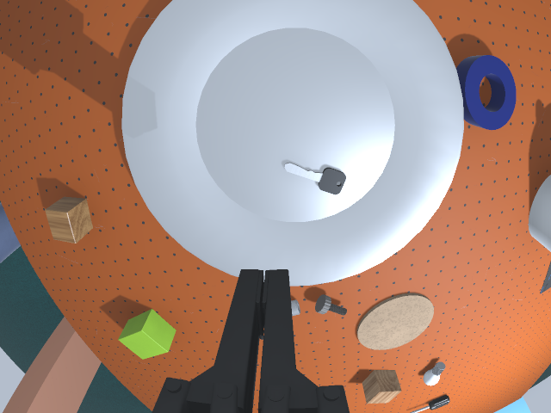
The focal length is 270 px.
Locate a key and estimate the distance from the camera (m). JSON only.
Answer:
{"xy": [323, 178], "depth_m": 0.206}

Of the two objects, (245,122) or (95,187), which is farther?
(95,187)

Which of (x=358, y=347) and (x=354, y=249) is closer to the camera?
(x=354, y=249)

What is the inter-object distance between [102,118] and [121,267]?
15.5 centimetres

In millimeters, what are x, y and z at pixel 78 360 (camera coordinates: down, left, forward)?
(774, 991, 973)

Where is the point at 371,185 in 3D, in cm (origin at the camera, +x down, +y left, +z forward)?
(-1.7, -7.7, 21.0)

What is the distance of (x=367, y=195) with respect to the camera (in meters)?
0.213

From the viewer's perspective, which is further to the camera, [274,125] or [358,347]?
[358,347]

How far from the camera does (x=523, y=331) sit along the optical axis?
32.1 cm

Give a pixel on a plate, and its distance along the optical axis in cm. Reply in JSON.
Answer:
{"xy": [300, 108], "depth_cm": 18.7}

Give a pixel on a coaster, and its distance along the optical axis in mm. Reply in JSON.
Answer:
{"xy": [395, 321], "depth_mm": 277}

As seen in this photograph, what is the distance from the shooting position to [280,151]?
201 mm

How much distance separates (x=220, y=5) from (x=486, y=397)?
3.035 feet

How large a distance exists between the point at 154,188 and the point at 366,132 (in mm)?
169

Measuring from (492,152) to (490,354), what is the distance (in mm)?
403

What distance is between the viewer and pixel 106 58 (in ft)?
0.562

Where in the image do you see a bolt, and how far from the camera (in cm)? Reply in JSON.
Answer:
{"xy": [326, 305], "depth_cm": 24.7}

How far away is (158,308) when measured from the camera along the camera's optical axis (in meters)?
0.280

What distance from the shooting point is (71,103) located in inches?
7.30

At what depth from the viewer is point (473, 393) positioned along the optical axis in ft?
1.360

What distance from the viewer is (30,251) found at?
25.7cm

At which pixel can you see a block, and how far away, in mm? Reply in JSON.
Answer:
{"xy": [69, 219], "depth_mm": 197}
